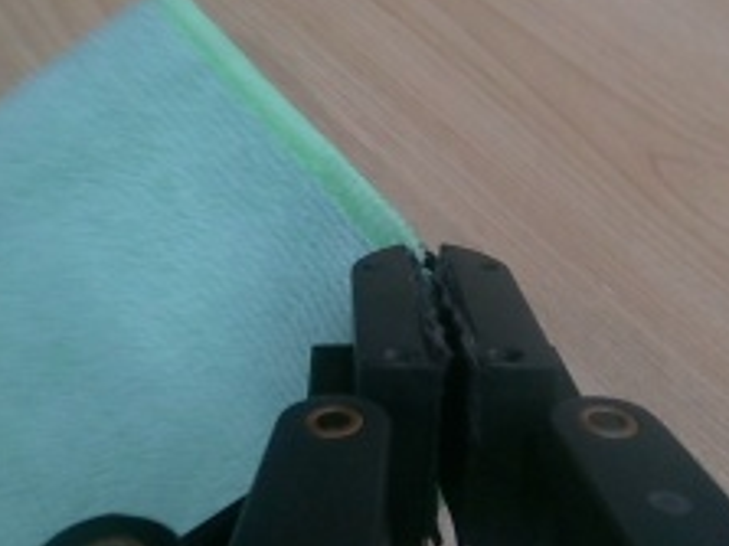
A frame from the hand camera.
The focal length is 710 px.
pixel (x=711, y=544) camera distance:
55 millimetres
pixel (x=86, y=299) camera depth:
144 millimetres
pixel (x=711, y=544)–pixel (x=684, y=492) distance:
6 millimetres
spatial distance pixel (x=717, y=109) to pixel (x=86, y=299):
146 millimetres
